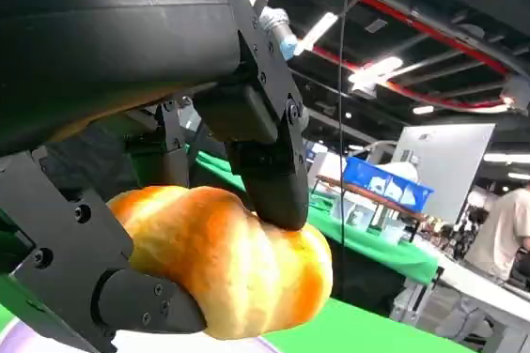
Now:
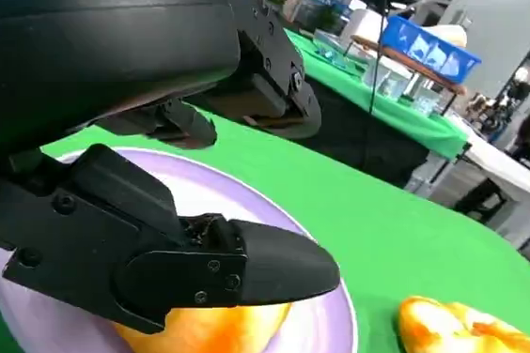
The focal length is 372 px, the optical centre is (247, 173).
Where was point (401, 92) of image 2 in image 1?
[369, 223]
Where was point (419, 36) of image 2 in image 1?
[375, 172]
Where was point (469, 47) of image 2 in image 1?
[421, 180]
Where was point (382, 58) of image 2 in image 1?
[346, 193]
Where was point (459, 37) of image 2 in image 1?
[410, 171]
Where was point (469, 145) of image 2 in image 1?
[441, 269]
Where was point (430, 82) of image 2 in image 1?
[395, 212]
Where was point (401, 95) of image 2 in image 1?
[369, 225]
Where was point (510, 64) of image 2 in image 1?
[461, 192]
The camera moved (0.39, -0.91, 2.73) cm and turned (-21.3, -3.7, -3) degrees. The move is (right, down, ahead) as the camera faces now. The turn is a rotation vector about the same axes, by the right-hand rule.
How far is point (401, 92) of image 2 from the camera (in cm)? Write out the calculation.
Match in image 1: (369, 223)
Lens distortion: small
Corrected for the turn = (369, 223) rotated by (21.3, 3.7, 3) degrees = (400, 90)
Disparity in y = 90 - 92 = -2 px, too small to triangulate
Estimated depth ≈ 88.8 cm
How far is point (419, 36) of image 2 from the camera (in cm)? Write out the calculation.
Match in image 1: (375, 172)
Lens distortion: small
Corrected for the turn = (375, 172) rotated by (21.3, 3.7, 3) degrees = (417, 33)
Disparity in y = 33 - 36 = -3 px, too small to triangulate
Estimated depth ≈ 87.5 cm
